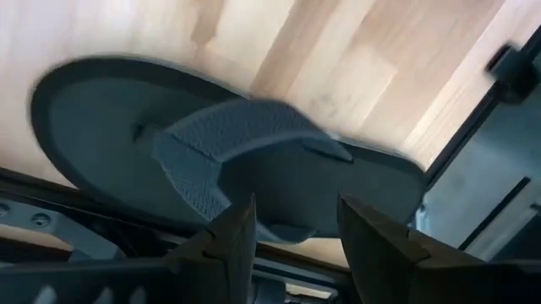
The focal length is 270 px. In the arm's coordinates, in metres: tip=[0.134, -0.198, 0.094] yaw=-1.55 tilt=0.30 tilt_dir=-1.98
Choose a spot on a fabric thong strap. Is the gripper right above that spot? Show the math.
Fabric thong strap: at (215, 134)
Where the gripper would land: (250, 121)
Error right in the image ≈ -0.027 m
Error up in the image ≈ 0.011 m (as if seen from straight overhead; perspective puts the point's pixel below the landing spot)
Image right, in the arm's axes = (cos(yaw), sin(yaw)) = (cos(-1.55), sin(-1.55)) = (0.021, -1.000)
Image up, in the arm's axes = (-sin(yaw), cos(yaw)) = (1.000, 0.021)
Move = error right * image right + error up * image up = -0.027 * (0.021, -1.000) + 0.011 * (1.000, 0.021) = (0.010, 0.027) m
Goal = tip + move = (0.134, -0.198) + (0.010, 0.027) = (0.144, -0.171) m
Length of the move = sqrt(0.010^2 + 0.027^2) = 0.029 m
Lined up (within 0.02 m)? 0.029 >= 0.02, so no
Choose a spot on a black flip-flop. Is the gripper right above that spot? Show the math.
Black flip-flop: at (161, 142)
Where the gripper would land: (250, 121)
Error right in the image ≈ -0.055 m
Error up in the image ≈ 0.007 m (as if seen from straight overhead; perspective puts the point's pixel below the landing spot)
Image right, in the arm's axes = (cos(yaw), sin(yaw)) = (cos(-1.55), sin(-1.55)) = (0.021, -1.000)
Image up, in the arm's axes = (-sin(yaw), cos(yaw)) = (1.000, 0.021)
Move = error right * image right + error up * image up = -0.055 * (0.021, -1.000) + 0.007 * (1.000, 0.021) = (0.006, 0.055) m
Goal = tip + move = (0.134, -0.198) + (0.006, 0.055) = (0.140, -0.143) m
Length of the move = sqrt(0.006^2 + 0.055^2) = 0.055 m
Lined up (within 0.02 m)? 0.055 >= 0.02, so no
